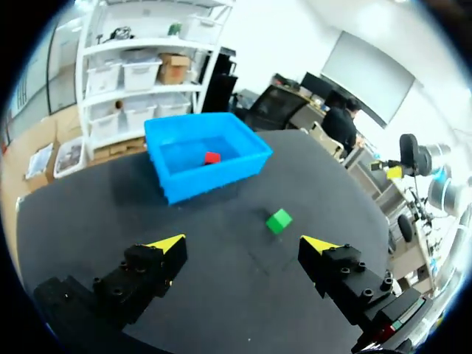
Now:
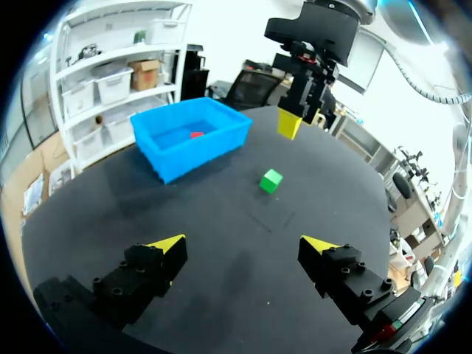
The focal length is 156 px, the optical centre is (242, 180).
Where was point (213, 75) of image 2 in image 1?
[241, 83]
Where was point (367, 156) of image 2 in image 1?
[377, 192]
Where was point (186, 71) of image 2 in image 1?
[214, 74]
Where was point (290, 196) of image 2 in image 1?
[294, 238]
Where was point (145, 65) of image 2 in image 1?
[175, 59]
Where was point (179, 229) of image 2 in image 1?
hidden
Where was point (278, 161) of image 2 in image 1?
[290, 196]
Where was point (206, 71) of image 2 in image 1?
[235, 78]
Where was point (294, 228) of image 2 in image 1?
[291, 273]
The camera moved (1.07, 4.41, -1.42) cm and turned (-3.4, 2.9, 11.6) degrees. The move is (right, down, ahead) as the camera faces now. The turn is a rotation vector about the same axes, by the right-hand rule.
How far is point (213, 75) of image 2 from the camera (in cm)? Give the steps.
Match in image 1: (241, 83)
Lens distortion: too large to triangulate
Depth ≈ 180.4 cm
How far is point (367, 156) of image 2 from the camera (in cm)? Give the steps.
Match in image 1: (377, 192)
Lens distortion: too large to triangulate
Depth ≈ 202.1 cm
